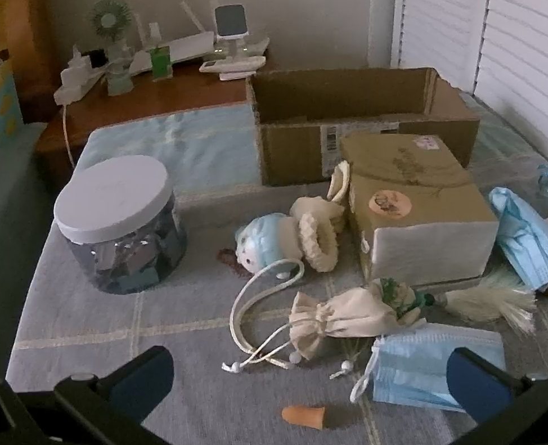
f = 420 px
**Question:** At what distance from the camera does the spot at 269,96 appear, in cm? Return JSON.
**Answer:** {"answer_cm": 48.0}

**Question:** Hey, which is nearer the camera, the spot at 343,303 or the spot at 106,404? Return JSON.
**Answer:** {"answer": "spot at 106,404"}

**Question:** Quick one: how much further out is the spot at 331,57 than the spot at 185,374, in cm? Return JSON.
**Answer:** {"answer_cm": 81.2}

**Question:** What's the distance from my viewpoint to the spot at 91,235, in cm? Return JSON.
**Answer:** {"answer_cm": 28.0}

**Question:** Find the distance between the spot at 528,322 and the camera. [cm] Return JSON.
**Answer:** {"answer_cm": 25.6}

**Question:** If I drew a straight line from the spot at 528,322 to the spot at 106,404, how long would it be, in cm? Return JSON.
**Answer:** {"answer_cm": 28.3}

